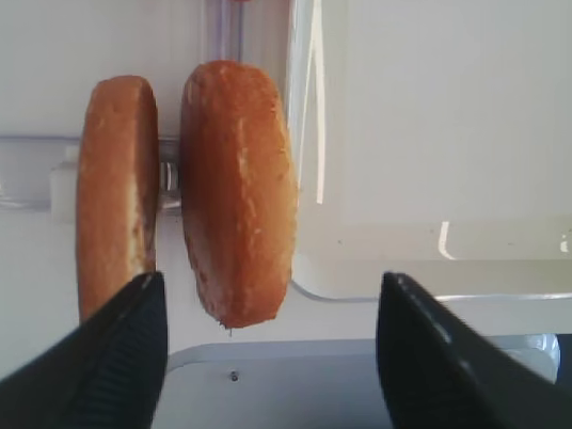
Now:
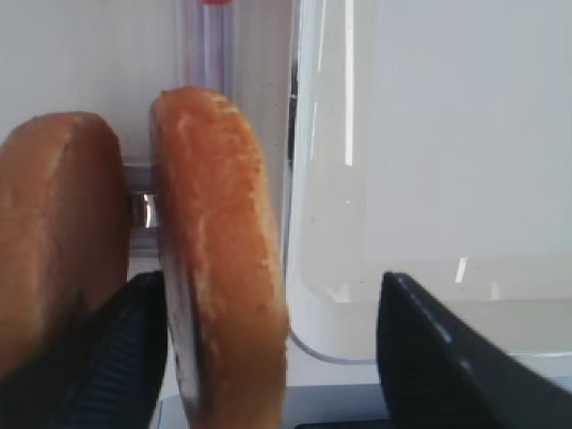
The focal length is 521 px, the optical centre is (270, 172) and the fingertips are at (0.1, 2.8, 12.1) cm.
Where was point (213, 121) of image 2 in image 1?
[244, 70]
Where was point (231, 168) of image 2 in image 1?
[258, 95]
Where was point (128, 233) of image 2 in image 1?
[157, 192]
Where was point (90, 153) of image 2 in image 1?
[147, 108]
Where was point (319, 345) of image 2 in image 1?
[310, 285]
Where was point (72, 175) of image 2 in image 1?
[142, 113]
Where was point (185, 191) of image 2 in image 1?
[227, 110]
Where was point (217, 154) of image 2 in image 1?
[247, 86]
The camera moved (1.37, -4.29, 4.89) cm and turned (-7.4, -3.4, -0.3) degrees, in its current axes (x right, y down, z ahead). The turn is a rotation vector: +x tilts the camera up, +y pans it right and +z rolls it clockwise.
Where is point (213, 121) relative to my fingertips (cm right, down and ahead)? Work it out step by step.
Match in image 1: (244, 70)
Lens distortion: small
With the camera's turn undone = (244, 70) rotated by (7.4, 3.4, 0.3) degrees = (275, -2)
Disparity in y = -2 - 121 = -123 px
Pixels from centre = -2 - 172 = -174 px
Depth = (focal length * move down - pixels from centre * move ahead) / disparity = (521 * (-4.29) - (-174) * 4.89) / (-123) = (-2235.09 - (-850.86)) / (-123) = -1384.23 / (-123) = 11.3 cm
Right of the camera = (x - centre x) * depth / focal length = (213 - 270) * 11.3 / 521 = -1.2 cm
Down from the camera = (y - centre y) * depth / focal length = (121 - 172) * 11.3 / 521 = -1.1 cm
From the fingertips = (right, down, depth) - fingertips = (-1.2, -1.1, 11.3) - (0.1, 2.8, 12.1) = (-1.3, -3.9, -0.8) cm
Would closing now pinch that exact spot? no
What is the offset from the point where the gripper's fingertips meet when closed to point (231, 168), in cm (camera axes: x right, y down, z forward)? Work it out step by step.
Match in image 1: (258, 95)
Lens distortion: small
With the camera's turn undone = (258, 95) rotated by (7.4, 3.4, 0.3) degrees = (290, 24)
Disparity in y = 24 - 168 = -144 px
Pixels from centre = 24 - 172 = -148 px
Depth = (focal length * move down - pixels from centre * move ahead) / disparity = (521 * (-4.29) - (-148) * 4.89) / (-144) = (-2235.09 - (-723.72)) / (-144) = -1511.37 / (-144) = 10.5 cm
Right of the camera = (x - centre x) * depth / focal length = (231 - 270) * 10.5 / 521 = -0.8 cm
Down from the camera = (y - centre y) * depth / focal length = (168 - 172) * 10.5 / 521 = -0.1 cm
From the fingertips = (right, down, depth) - fingertips = (-0.8, -0.1, 10.5) - (0.1, 2.8, 12.1) = (-0.9, -2.9, -1.6) cm
Would closing now pinch that exact spot? no
